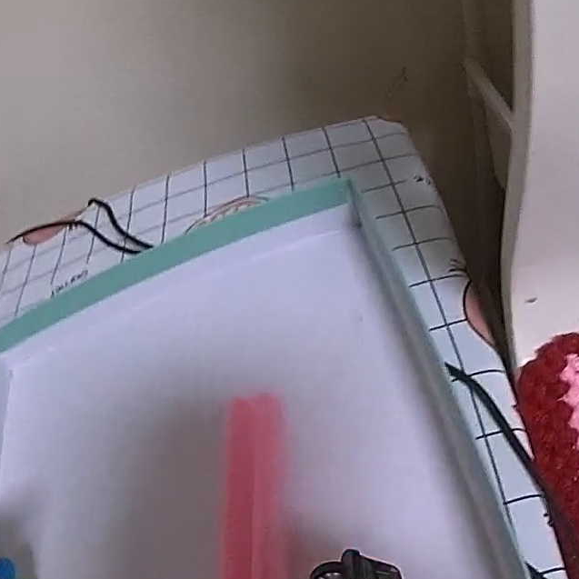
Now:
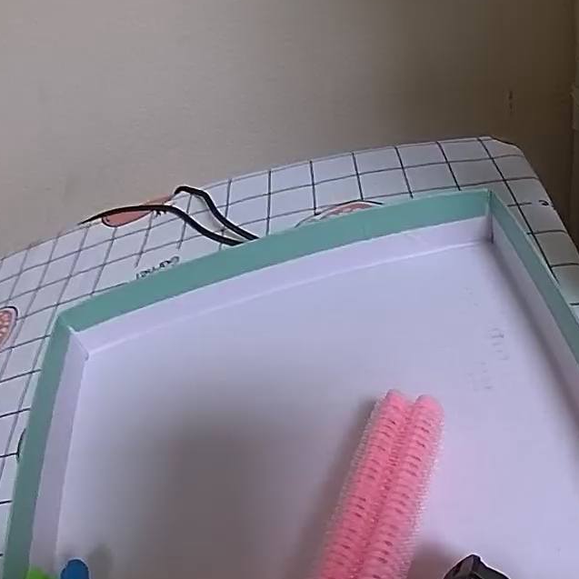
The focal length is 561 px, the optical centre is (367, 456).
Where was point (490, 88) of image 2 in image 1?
[381, 67]
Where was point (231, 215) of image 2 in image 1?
[132, 225]
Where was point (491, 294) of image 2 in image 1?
[354, 280]
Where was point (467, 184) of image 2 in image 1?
[347, 168]
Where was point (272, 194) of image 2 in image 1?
[169, 200]
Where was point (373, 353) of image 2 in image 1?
[245, 348]
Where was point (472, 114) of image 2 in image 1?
[366, 94]
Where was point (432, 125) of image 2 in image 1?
[327, 109]
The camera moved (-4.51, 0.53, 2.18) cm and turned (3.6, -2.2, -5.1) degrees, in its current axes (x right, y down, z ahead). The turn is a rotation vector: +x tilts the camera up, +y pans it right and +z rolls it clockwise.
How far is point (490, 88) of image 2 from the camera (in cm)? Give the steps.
Same point in image 1: (381, 67)
Lens distortion: too large to triangulate
Estimated depth ≈ 36.5 cm
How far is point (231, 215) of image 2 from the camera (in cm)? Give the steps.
Same point in image 1: (132, 225)
Lens distortion: too large to triangulate
Estimated depth ≈ 32.6 cm
